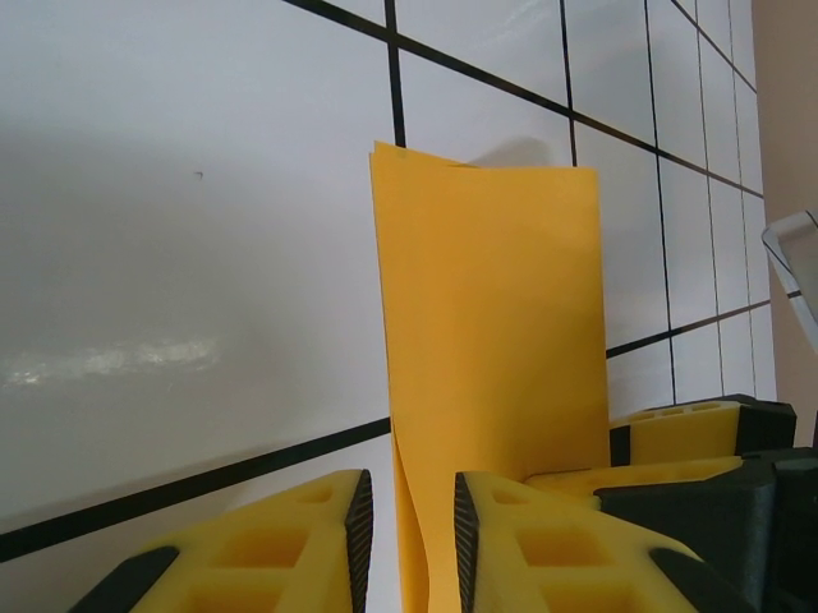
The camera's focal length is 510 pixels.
The separation between the fingertips and the paper near column 486, row 319 measures 7.3 cm.
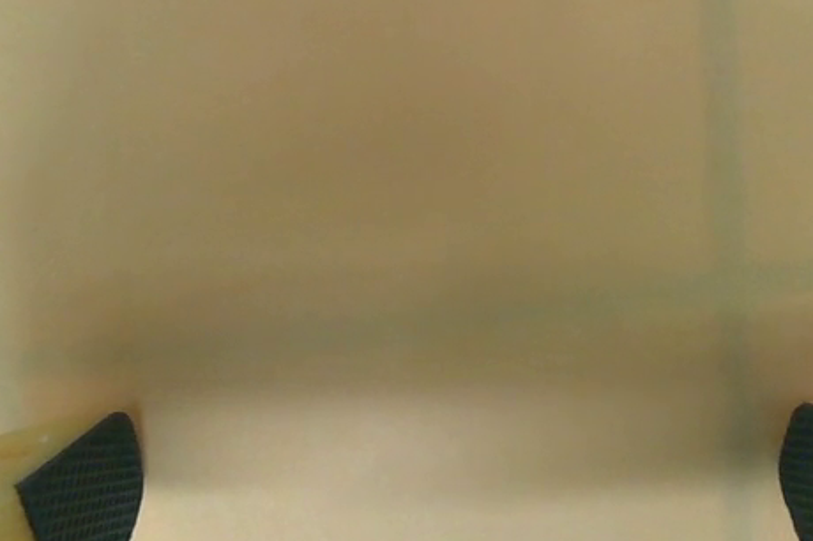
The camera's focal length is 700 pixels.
The separation between the fingertips and the sheet near column 446, row 110 measures 4.4 cm.
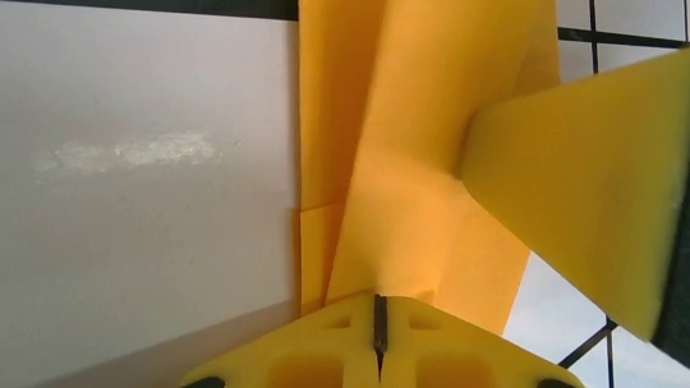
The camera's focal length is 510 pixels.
The separation between the fingertips and the folded paper near column 401, row 84 measures 4.4 cm.
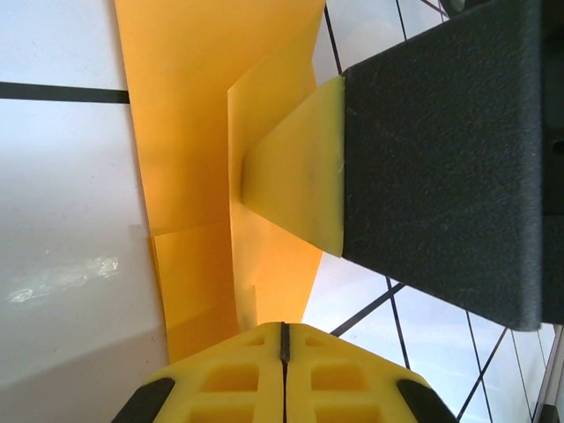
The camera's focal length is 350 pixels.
The separation between the fingertips and the paper near column 185, row 132 measures 7.1 cm.
